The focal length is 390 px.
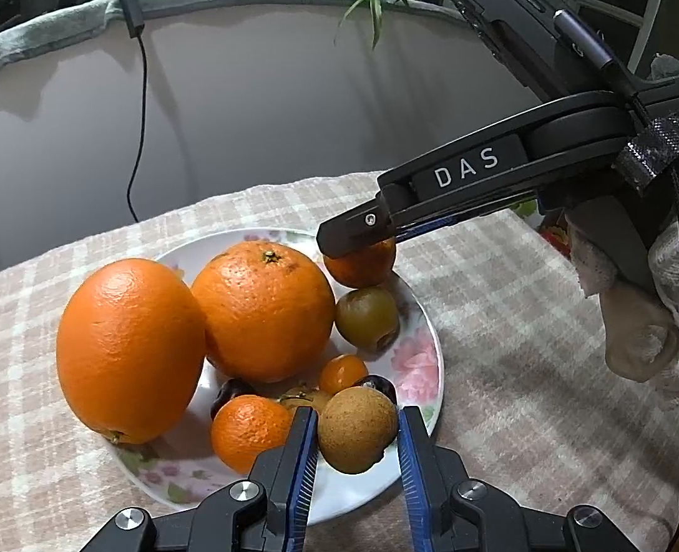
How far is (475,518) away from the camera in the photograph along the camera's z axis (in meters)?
0.06

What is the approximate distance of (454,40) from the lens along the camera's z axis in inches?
18.95

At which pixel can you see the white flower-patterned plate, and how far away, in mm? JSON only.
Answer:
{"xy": [425, 335], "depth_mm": 193}

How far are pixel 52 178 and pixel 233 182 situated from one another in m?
0.24

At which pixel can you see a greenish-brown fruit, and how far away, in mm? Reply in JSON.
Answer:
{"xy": [367, 316], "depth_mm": 184}

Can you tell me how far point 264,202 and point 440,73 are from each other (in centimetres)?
38.0

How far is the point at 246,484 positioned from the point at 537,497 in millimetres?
160

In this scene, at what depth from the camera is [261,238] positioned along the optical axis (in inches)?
9.44

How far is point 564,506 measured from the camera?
0.15 meters

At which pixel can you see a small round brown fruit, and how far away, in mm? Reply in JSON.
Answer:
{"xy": [358, 429], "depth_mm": 103}

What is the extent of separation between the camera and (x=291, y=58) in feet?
1.34

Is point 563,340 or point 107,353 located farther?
point 563,340

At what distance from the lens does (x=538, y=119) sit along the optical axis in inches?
3.47

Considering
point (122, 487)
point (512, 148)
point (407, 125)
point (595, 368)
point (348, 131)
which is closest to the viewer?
point (512, 148)

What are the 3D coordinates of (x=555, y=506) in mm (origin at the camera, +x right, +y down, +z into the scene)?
(113, 117, 149)

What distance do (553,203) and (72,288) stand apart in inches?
11.59

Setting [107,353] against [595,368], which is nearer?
[107,353]

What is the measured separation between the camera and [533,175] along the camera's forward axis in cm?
9.3

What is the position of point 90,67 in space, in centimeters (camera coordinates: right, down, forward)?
(-26.2, -22.7, 29.6)

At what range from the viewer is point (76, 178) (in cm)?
36.4
